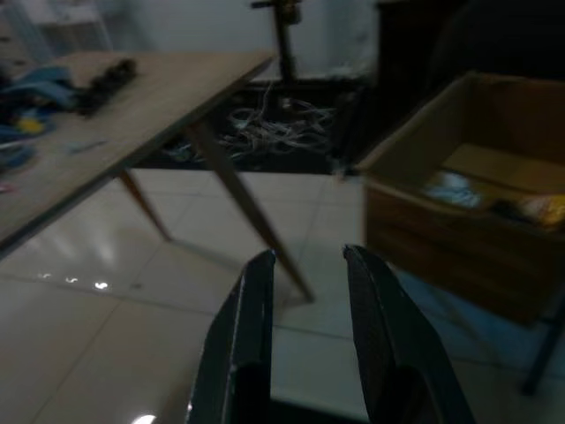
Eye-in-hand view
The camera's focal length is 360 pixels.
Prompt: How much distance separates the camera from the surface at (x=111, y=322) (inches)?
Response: 43.5

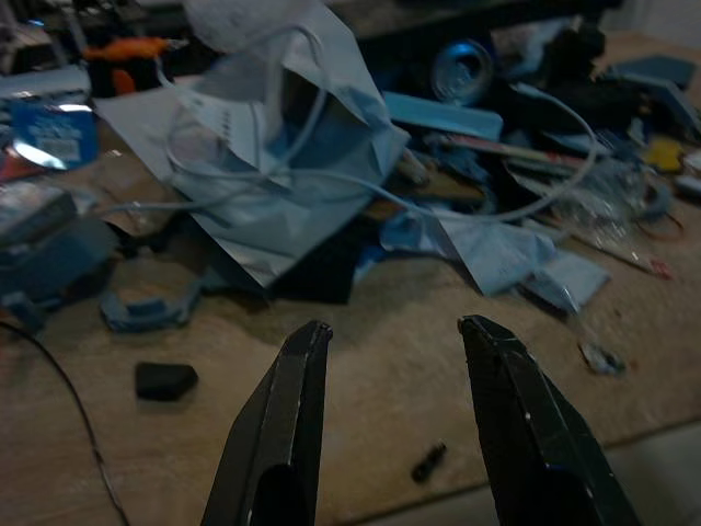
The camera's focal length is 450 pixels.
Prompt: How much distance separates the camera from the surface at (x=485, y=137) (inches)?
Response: 14.9

